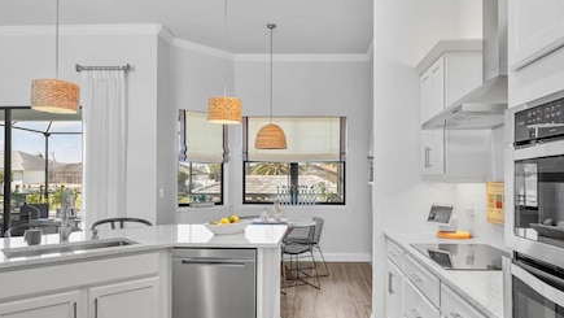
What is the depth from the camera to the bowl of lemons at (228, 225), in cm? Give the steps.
Edge pixels: (209, 230), (245, 221)
True span parallel to the image plane: about 28.8 cm
Span in pixels = sqrt((245 - 209)^2 + (230 - 221)^2) = 37 px
Focal length: about 410 px
Depth = focal length * true span / span in pixels = 410 * 28.8 / 37 = 319.1 cm
